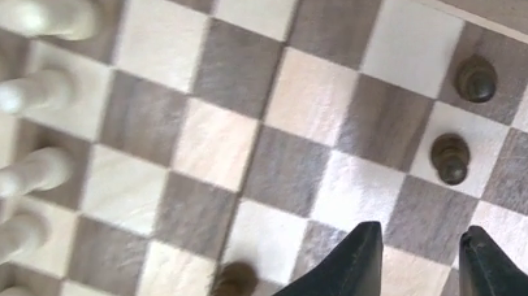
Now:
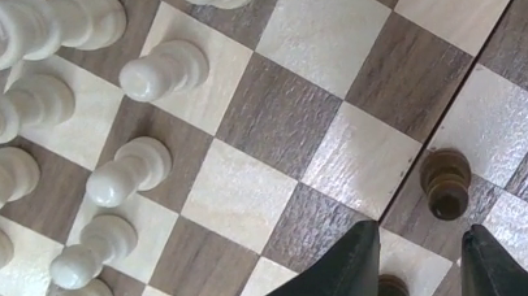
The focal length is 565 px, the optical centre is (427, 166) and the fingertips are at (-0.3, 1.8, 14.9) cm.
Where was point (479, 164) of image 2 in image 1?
[263, 270]
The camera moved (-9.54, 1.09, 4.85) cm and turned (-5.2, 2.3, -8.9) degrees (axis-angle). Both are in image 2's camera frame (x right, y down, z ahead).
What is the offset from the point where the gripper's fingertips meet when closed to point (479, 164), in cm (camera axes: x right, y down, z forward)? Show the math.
Match in image 1: (263, 270)
Lens distortion: small
Without the rotation = (263, 270) rotated by (5.2, -2.3, 8.9) degrees = (230, 191)
Parallax in x = 230 - 479 = -249 px
Pixels from centre = 230 - 427 = -197 px
Depth = (focal length * move right - pixels from centre * move ahead) / parallax = (565 * (-9.54) - (-197) * 4.85) / (-249) = (-5390.1 - (-955.45)) / (-249) = -4434.65 / (-249) = 17.8 cm
Right of the camera = (x - centre x) * depth / focal length = (479 - 427) * 17.8 / 565 = 1.6 cm
Down from the camera = (y - centre y) * depth / focal length = (164 - 166) * 17.8 / 565 = -0.1 cm
From the fingertips = (right, down, depth) - fingertips = (1.6, -0.1, 17.8) - (-0.3, 1.8, 14.9) = (1.9, -1.9, 2.9) cm
If I closed now, would that point be between the fingertips? no
